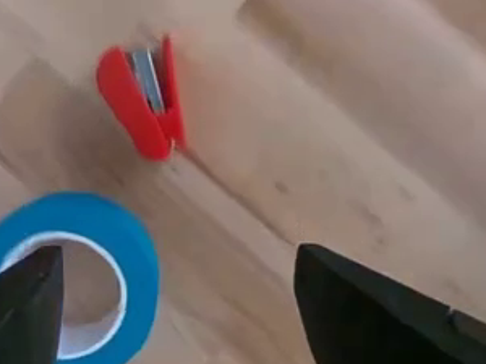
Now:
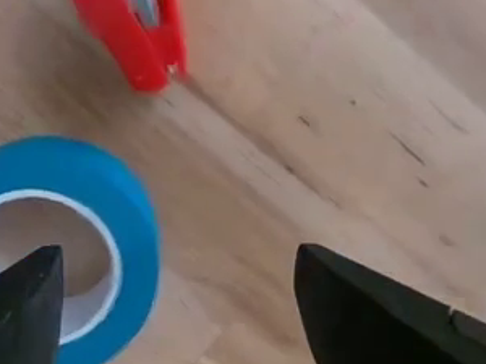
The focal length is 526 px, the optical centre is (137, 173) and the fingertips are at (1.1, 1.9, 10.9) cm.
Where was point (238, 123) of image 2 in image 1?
[228, 188]
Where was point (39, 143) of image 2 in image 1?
[69, 197]
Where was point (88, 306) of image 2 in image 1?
[97, 330]
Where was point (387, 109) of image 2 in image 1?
[349, 180]
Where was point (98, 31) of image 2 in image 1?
[117, 114]
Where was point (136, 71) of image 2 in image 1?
[146, 144]
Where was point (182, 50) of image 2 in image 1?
[182, 129]
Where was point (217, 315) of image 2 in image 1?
[206, 345]
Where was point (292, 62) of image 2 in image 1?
[272, 141]
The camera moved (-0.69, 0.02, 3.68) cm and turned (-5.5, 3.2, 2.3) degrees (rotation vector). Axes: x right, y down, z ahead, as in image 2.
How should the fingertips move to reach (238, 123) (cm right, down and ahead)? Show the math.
Same point in image 1: (228, 188)
Lens distortion: small
Without the rotation = (228, 188) rotated by (5.5, -3.2, -2.3) degrees = (198, 134)
Disparity in x = 198 - 238 = -40 px
Pixels from centre = 198 - 137 = 61 px
Depth = (focal length · move right - pixels from centre · move ahead) / disparity = (526 · (-0.69) - 61 · 3.68) / (-40) = (-362.94 - 224.48) / (-40) = -587.42 / (-40) = 14.7 cm
Right of the camera = (x - centre x) · depth / focal length = (238 - 137) · 14.7 / 526 = 2.8 cm
Down from the camera = (y - centre y) · depth / focal length = (123 - 173) · 14.7 / 526 = -1.4 cm
From the fingertips = (right, down, depth) - fingertips = (2.8, -1.4, 14.7) - (1.1, 1.9, 10.9) = (1.7, -3.3, 3.8) cm
Between the fingers? no
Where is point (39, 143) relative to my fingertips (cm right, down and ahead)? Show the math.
Same point in image 1: (69, 197)
Lens distortion: small
Without the rotation = (69, 197) rotated by (5.5, -3.2, -2.3) degrees = (39, 150)
Disparity in y = 150 - 143 = 7 px, too small to triangulate
Estimated depth ≈ 13.1 cm
Right of the camera = (x - centre x) · depth / focal length = (39 - 137) · 13.1 / 526 = -2.4 cm
Down from the camera = (y - centre y) · depth / focal length = (143 - 173) · 13.1 / 526 = -0.7 cm
From the fingertips = (right, down, depth) - fingertips = (-2.4, -0.7, 13.1) - (1.1, 1.9, 10.9) = (-3.5, -2.6, 2.2) cm
Between the fingers? no
